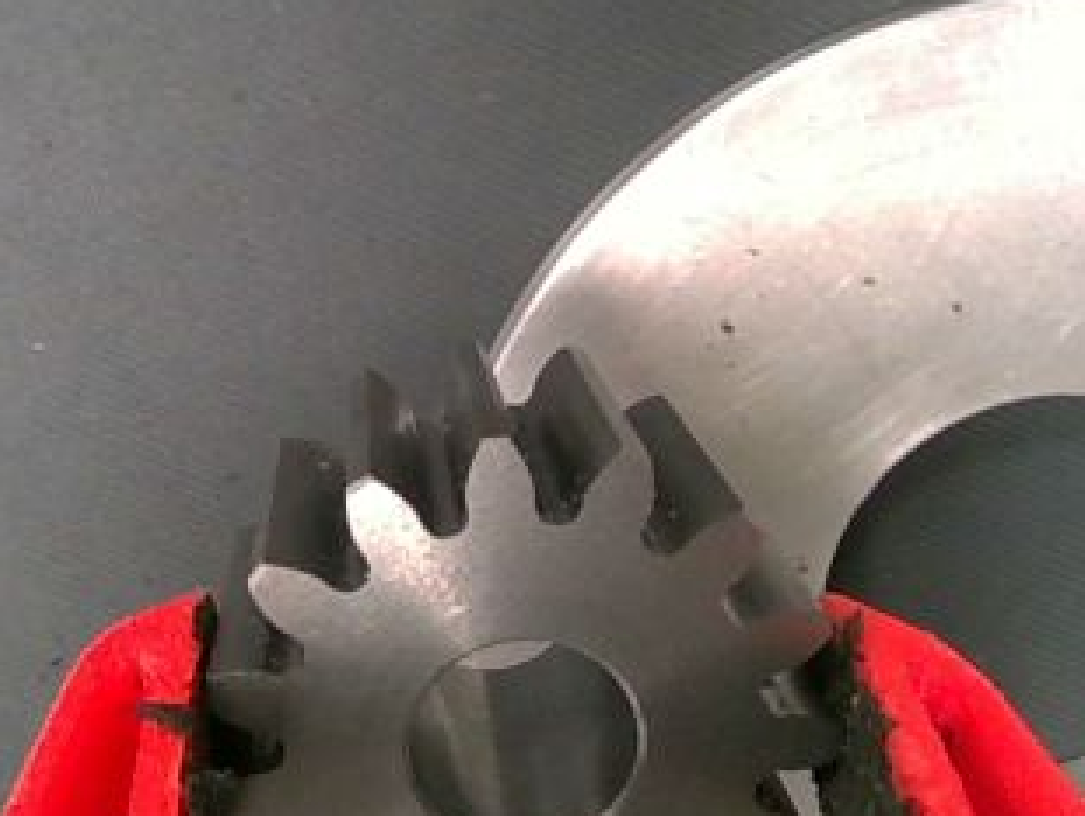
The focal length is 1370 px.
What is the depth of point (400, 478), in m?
0.087
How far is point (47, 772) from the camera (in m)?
0.075
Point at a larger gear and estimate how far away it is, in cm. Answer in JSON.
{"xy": [512, 698], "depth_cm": 9.9}
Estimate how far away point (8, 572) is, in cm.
16.7
